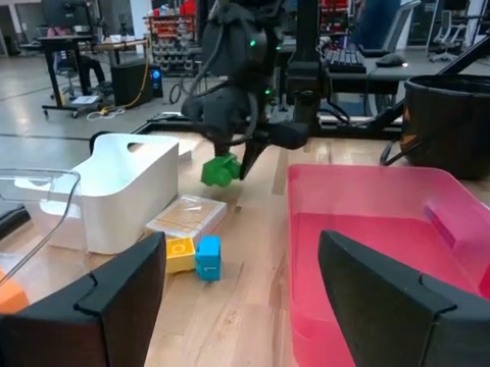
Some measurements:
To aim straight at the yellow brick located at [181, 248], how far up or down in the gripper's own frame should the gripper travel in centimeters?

12.4 centimetres down.

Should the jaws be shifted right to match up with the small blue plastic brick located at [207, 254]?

No.

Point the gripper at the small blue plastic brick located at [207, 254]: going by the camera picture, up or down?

Down.

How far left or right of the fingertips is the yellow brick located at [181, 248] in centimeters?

4.6 centimetres to the left.

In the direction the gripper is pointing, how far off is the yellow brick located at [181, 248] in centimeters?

20.8 centimetres.

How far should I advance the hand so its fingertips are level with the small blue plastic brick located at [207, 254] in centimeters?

18.3 centimetres.

